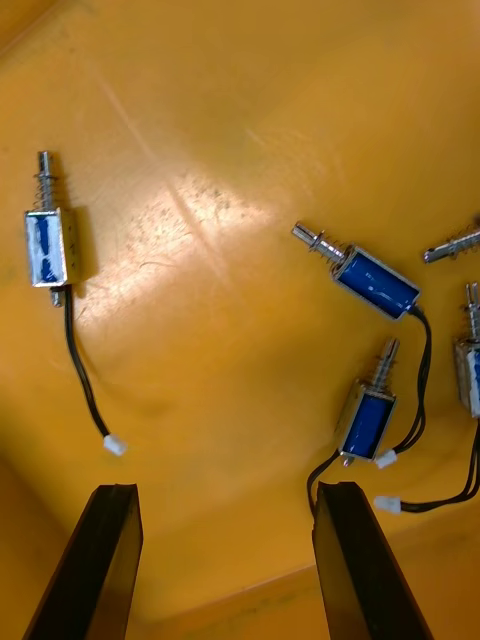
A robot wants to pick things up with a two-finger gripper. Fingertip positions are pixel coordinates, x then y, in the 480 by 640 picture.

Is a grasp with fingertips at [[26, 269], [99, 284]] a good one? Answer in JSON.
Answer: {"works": true}

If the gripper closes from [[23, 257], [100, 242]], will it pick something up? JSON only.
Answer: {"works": true}

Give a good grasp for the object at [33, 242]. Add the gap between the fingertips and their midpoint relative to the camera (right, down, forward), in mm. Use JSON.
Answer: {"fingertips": [[16, 232], [102, 229]], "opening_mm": 38, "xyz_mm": [-71, -33, 163]}

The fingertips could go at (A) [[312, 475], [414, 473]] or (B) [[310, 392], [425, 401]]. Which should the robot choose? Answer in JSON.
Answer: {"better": "B", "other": "slips"}

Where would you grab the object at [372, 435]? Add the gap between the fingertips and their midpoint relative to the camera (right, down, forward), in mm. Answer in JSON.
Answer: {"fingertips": [[311, 406], [419, 405]], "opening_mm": 45, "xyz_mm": [57, 41, 167]}

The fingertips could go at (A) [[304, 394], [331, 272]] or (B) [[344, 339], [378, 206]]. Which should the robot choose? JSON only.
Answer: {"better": "B", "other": "finger_hits_object"}

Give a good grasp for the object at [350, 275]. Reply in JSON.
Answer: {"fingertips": [[335, 314], [397, 234]]}

